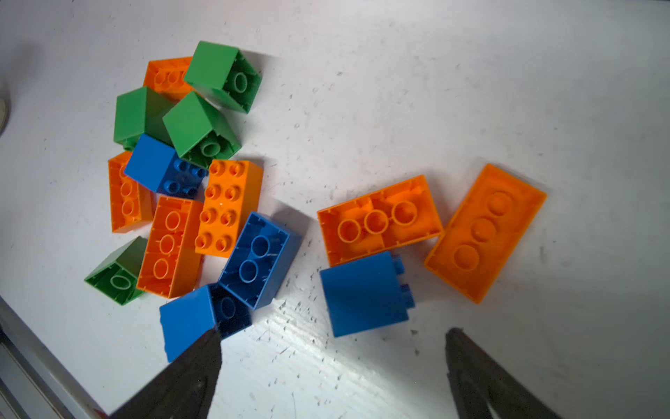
Q1. If your eyes travel up the frame, which of the upturned orange near (379, 217) or the blue brick near (362, 294) is the final one they meet?
A1. the upturned orange

Q2. Suppose the picture is drawn on a screen starting at its top row. Which shows up first, the blue brick near (362, 294) or the upturned orange near (379, 217)?
A2. the upturned orange

